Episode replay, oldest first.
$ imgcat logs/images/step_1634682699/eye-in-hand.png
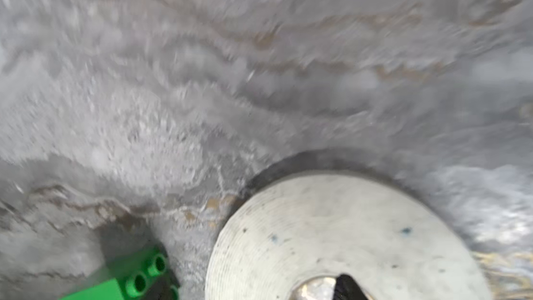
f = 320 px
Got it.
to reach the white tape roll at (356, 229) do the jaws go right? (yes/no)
yes
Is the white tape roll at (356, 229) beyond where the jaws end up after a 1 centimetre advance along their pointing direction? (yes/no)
yes
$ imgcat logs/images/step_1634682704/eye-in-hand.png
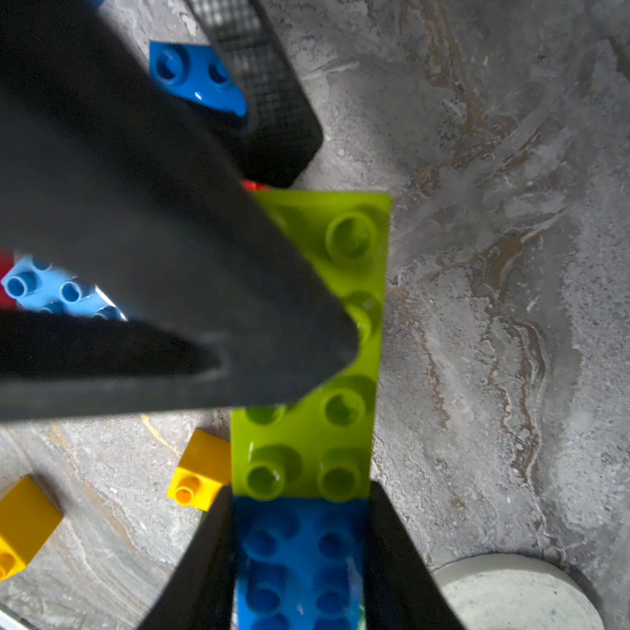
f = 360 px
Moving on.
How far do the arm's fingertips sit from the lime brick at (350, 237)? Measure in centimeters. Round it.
About 7 centimetres from the lime brick at (350, 237).
